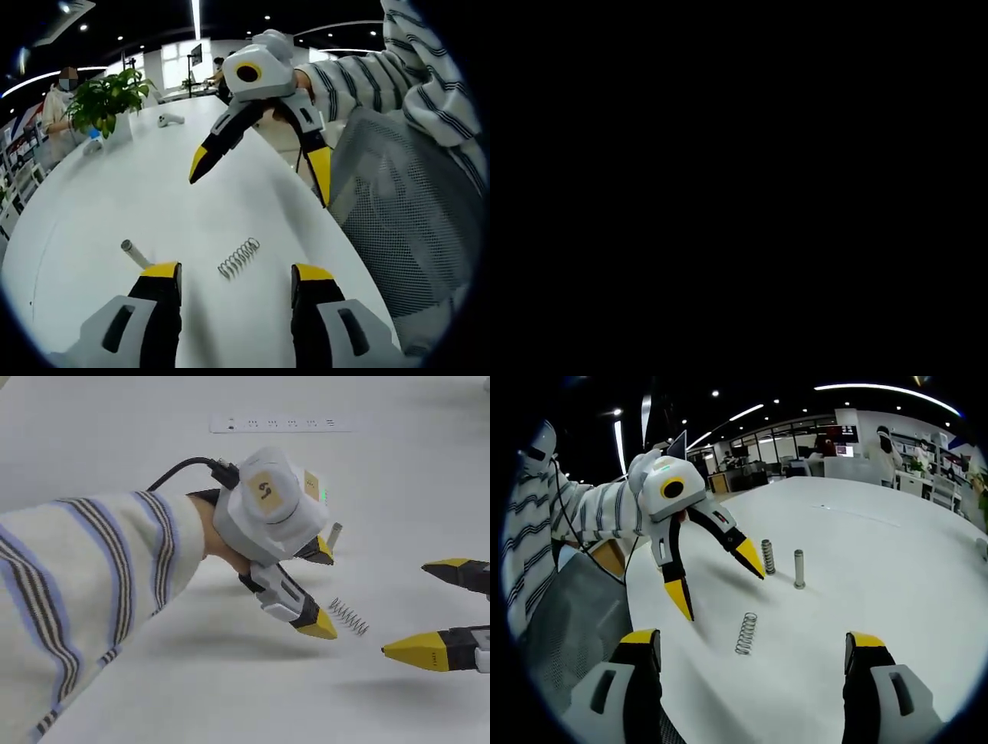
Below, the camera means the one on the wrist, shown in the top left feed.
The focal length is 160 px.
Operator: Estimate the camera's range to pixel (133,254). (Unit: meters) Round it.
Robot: 0.12 m
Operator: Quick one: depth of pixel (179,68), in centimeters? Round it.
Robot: 352 cm
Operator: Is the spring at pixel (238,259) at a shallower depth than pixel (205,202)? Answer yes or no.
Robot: yes
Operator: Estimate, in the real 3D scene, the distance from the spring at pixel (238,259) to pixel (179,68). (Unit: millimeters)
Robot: 5333 mm
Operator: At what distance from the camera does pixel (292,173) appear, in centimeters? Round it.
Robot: 29 cm
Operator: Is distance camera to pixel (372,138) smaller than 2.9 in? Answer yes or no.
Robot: no
